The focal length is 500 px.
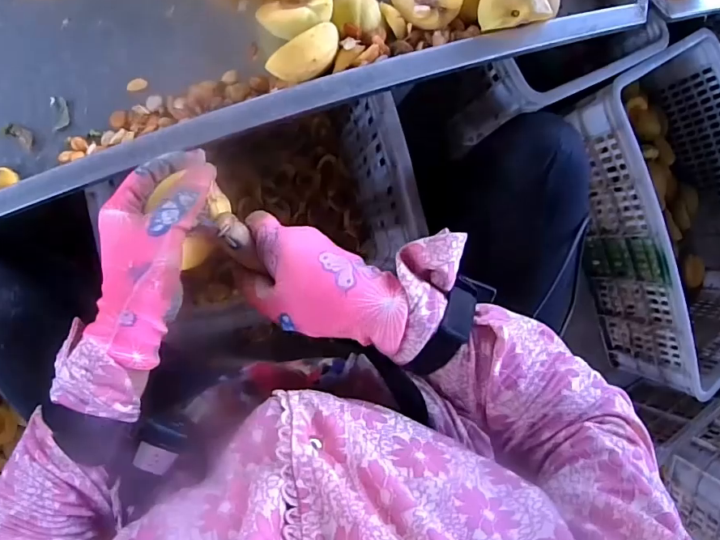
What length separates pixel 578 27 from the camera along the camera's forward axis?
0.402m

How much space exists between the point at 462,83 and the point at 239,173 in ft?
1.285

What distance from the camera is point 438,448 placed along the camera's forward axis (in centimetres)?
30.4

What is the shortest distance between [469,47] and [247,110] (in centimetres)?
19.6

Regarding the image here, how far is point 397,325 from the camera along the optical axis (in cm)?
31.3

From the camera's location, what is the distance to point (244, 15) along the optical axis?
0.401 meters

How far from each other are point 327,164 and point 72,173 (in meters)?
0.465

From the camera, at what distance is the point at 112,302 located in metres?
0.280

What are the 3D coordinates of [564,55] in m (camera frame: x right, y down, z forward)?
(0.427, -0.391, 0.856)

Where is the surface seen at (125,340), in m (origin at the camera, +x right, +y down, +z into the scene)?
(-0.140, 0.046, 0.278)

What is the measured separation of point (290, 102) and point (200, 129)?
0.073 metres

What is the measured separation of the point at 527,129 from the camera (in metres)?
0.438

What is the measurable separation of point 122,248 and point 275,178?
46.9 centimetres

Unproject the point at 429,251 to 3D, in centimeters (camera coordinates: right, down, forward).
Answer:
(4.7, -1.2, 33.1)

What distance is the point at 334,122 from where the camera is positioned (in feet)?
2.574

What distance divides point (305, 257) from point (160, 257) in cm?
9.1

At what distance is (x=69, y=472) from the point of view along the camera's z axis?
0.262m

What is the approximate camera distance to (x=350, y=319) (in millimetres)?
320
